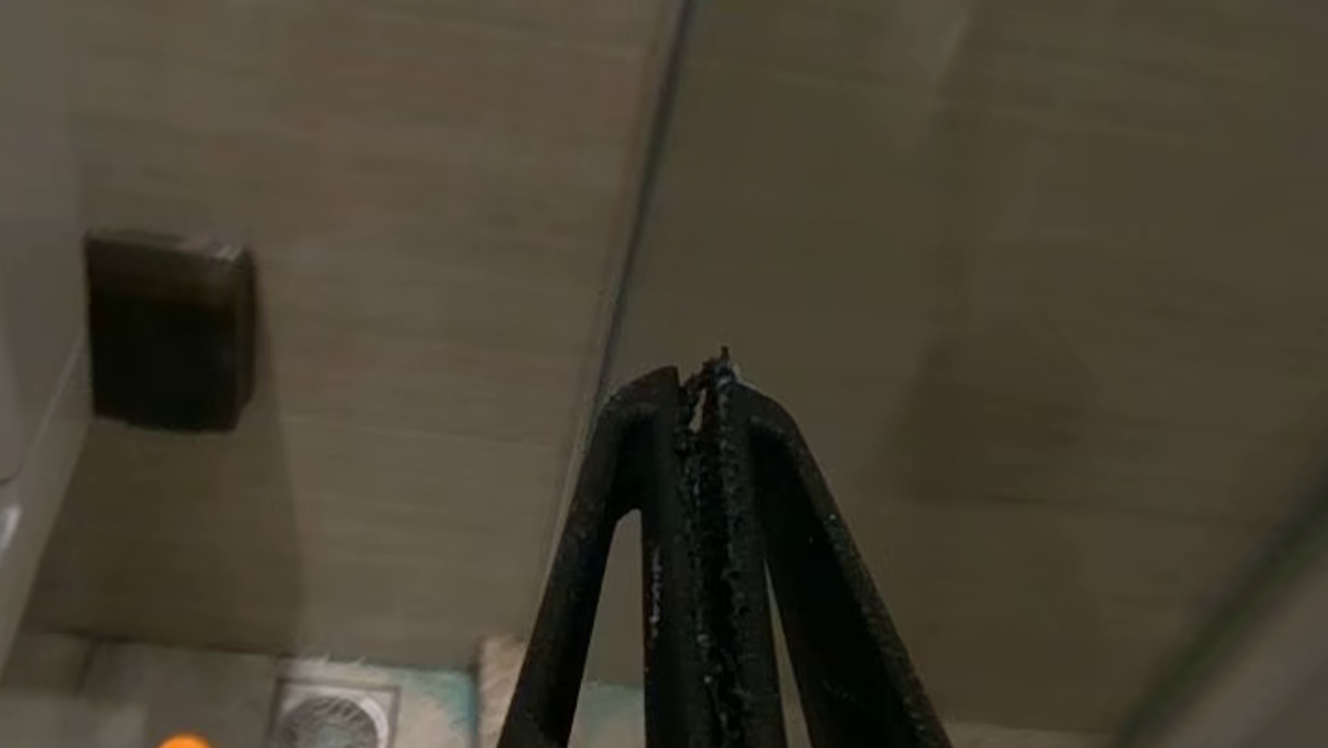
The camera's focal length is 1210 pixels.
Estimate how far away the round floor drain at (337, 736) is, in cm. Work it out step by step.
True span ~ 8.5 cm
Opposite edges: (278, 736), (379, 736)
Apparent span = 379 - 278 = 101 px
Distance from the camera = focal length * true span / apparent span = 1210 * 8.5 / 101 = 101.8 cm
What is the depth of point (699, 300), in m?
0.768
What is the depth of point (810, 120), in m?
0.691
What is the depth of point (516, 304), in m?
0.778
